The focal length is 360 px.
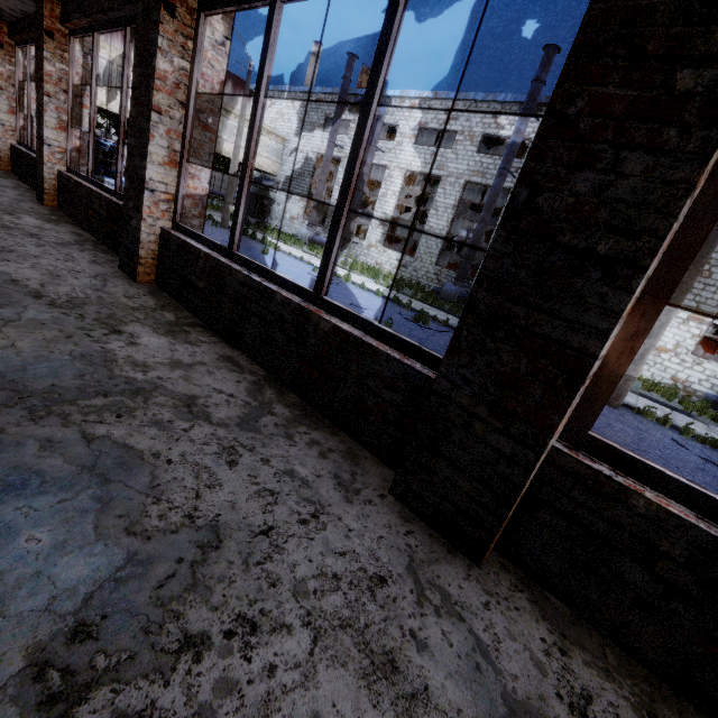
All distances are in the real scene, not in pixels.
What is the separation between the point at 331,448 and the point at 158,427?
1.04m

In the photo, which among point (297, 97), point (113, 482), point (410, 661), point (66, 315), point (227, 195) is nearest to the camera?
point (410, 661)

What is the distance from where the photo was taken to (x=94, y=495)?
1.55 m

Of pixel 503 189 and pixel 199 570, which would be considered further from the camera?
pixel 503 189

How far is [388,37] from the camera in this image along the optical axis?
88.6 inches

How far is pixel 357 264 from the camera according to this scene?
2298cm

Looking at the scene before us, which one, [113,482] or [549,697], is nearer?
[549,697]

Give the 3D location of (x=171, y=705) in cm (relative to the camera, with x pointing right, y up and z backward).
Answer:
(-53, -98, -102)

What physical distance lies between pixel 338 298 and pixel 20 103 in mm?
9618

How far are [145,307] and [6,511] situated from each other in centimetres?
264

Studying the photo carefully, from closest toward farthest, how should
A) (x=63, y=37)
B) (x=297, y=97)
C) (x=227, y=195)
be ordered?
(x=63, y=37) < (x=227, y=195) < (x=297, y=97)

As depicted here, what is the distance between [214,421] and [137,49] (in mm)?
4156

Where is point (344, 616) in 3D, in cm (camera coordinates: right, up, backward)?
(-5, -100, -139)

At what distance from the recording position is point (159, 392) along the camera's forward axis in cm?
238

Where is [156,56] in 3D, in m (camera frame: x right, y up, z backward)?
(-1.98, 2.95, -3.50)

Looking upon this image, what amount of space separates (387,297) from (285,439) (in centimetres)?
1431

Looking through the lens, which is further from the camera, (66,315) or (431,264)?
(431,264)

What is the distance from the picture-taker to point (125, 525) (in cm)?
146

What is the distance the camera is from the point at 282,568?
1497mm

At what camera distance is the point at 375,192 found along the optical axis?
1439 inches

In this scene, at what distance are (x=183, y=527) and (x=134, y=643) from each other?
0.45 m

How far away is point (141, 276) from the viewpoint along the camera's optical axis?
14.0ft

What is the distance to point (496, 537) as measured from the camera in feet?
5.89
